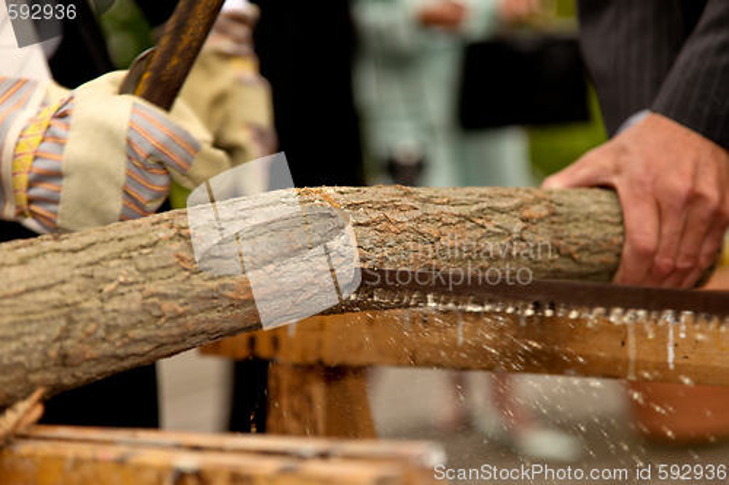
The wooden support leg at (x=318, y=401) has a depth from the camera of 97.7 centimetres.
